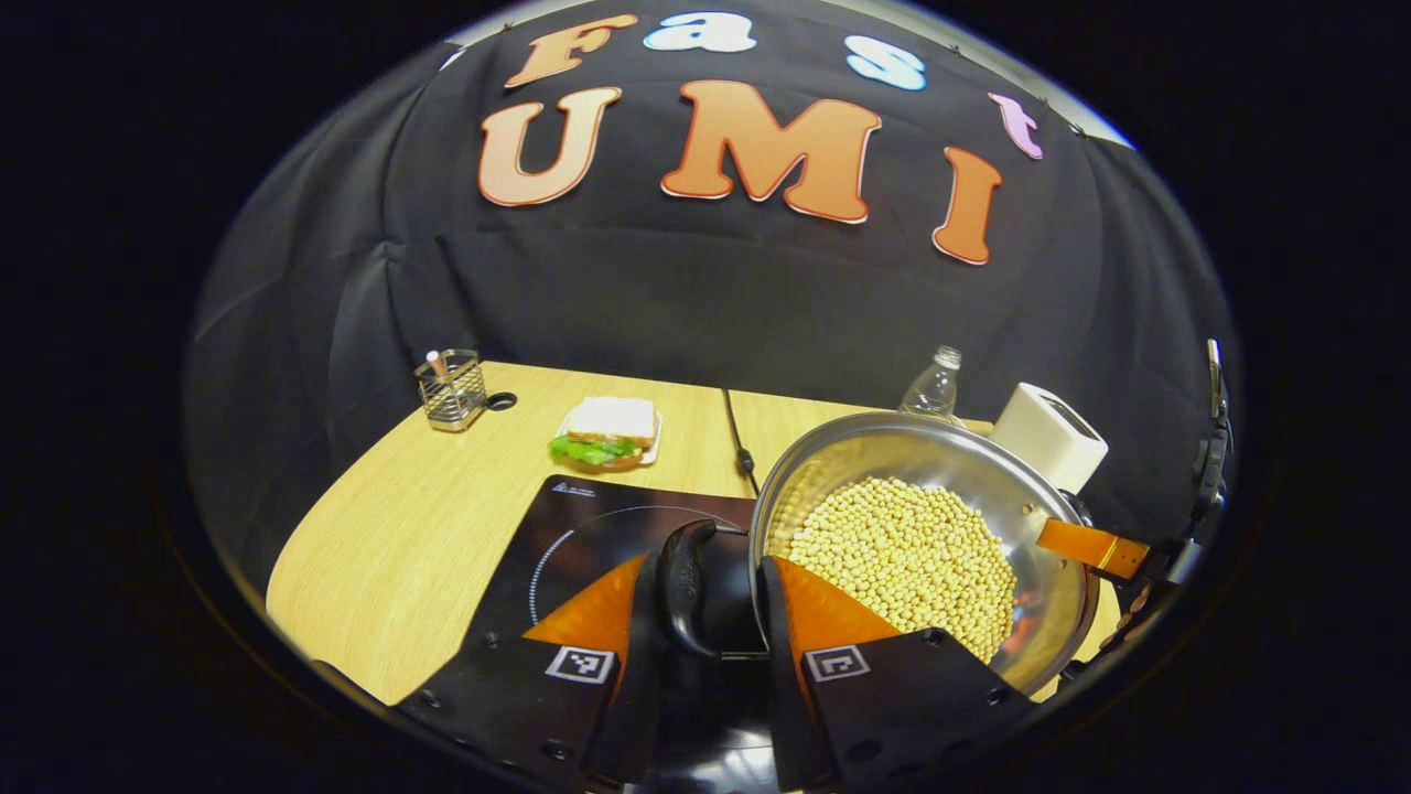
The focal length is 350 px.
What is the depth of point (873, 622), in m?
0.074
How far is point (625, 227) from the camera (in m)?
0.541
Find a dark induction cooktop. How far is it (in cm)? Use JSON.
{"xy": [595, 522], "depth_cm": 27.9}
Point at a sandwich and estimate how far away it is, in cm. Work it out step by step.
Pixel: (610, 428)
Edges: (562, 432), (655, 432)
Apparent size = 655 − 562 = 93 px
Actual size ≈ 11.5 cm
Distance from the camera = focal length × actual size ÷ apparent size = 350 × 11.5 ÷ 93 = 43.3 cm
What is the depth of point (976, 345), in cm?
62.7
